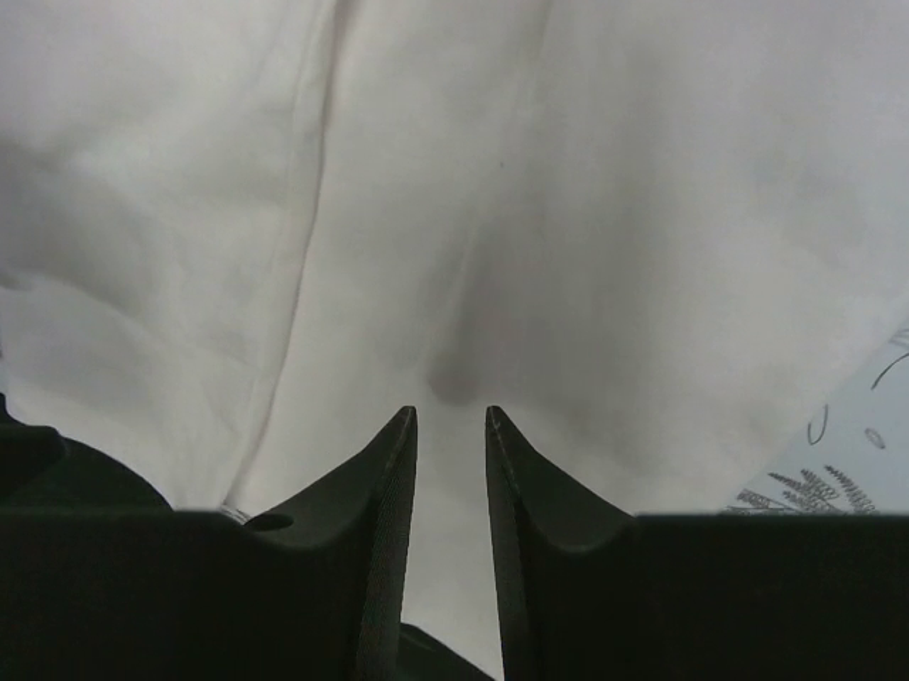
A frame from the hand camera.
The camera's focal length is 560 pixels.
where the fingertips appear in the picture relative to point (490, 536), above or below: Above.
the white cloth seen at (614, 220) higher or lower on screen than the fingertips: Higher.
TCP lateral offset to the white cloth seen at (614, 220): Right 40 millimetres.
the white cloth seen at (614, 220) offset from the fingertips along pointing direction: 31 millimetres.
